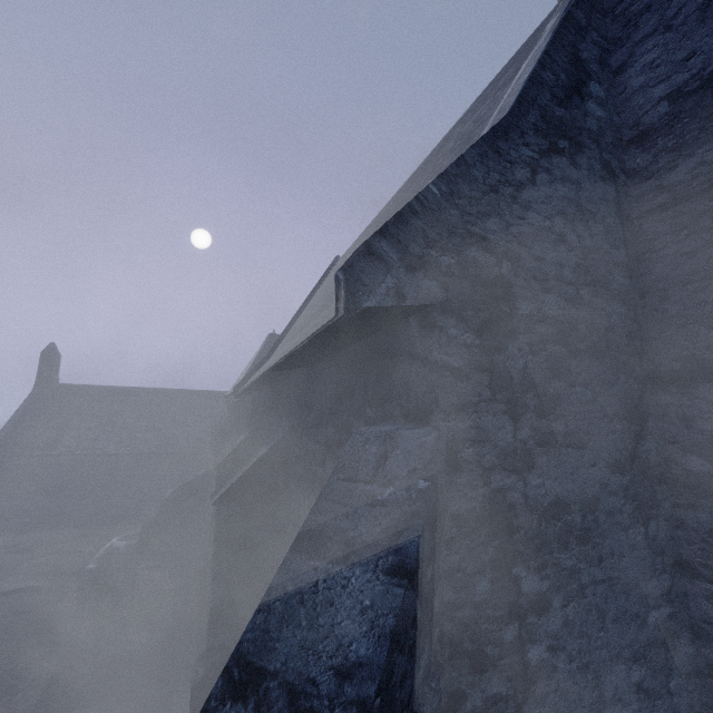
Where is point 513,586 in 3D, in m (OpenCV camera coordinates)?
(1.01, 1.49, 2.31)

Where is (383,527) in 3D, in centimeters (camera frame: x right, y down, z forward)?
(14, 86, 180)

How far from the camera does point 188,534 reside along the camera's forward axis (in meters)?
12.0

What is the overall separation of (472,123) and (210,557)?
1123 cm

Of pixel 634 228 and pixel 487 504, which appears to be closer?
pixel 487 504

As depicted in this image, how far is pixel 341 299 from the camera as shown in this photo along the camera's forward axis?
252 centimetres

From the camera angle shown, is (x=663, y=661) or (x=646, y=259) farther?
(x=646, y=259)

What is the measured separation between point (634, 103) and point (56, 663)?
15454 mm

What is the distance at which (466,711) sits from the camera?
2.05 meters

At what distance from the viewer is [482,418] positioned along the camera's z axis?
242cm

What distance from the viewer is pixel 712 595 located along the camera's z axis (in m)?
2.80

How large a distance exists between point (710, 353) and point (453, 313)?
229cm

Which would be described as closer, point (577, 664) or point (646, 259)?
point (577, 664)

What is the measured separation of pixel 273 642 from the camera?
1534mm

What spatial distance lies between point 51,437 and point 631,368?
40203 millimetres

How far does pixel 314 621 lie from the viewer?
1545 millimetres

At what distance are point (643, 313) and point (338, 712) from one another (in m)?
3.84

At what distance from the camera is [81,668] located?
8.72 meters

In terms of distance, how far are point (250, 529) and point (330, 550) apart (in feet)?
15.0

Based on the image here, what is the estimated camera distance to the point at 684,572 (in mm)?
2969

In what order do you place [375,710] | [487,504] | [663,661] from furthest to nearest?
1. [663,661]
2. [487,504]
3. [375,710]

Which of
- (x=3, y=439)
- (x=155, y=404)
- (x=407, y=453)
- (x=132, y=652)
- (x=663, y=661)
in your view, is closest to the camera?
(x=407, y=453)

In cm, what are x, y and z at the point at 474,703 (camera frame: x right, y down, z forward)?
(68, 202, 208)
